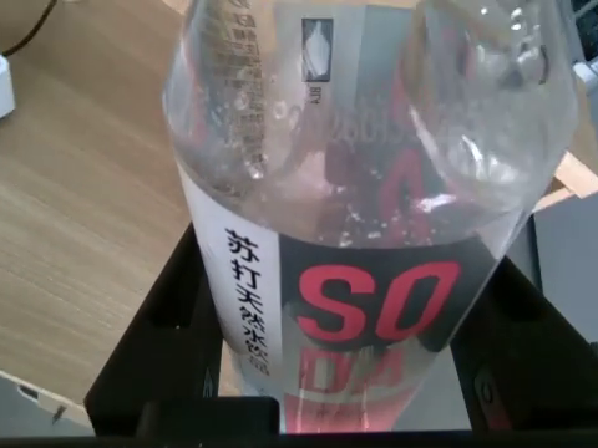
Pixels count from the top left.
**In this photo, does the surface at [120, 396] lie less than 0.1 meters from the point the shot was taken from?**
yes

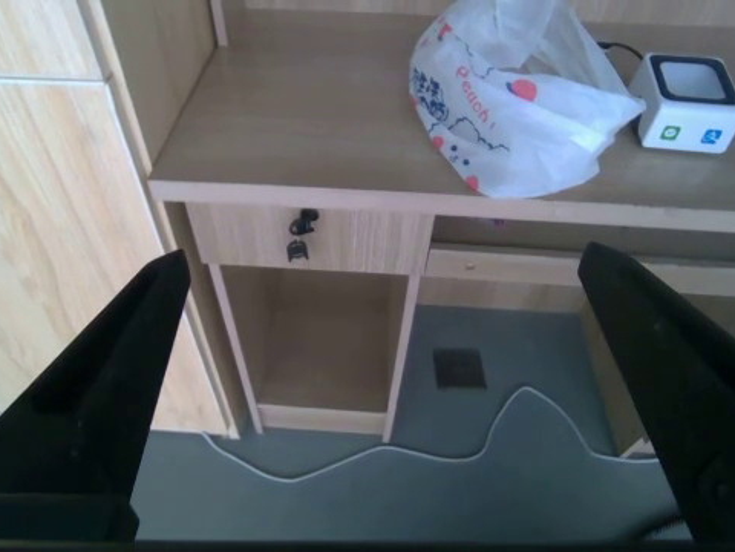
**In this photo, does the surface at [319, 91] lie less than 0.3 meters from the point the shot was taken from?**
no

